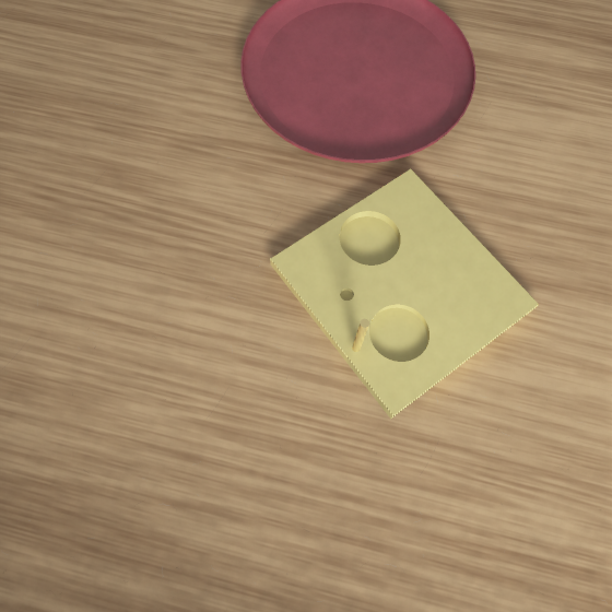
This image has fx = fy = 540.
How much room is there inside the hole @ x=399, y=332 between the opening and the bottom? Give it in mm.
7
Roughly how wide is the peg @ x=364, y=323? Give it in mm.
6
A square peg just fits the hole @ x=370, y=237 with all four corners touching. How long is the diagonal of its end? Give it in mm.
48
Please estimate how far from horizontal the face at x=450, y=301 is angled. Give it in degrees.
0
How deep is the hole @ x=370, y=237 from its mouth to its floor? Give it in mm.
8
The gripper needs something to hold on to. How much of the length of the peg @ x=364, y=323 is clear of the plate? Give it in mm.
54
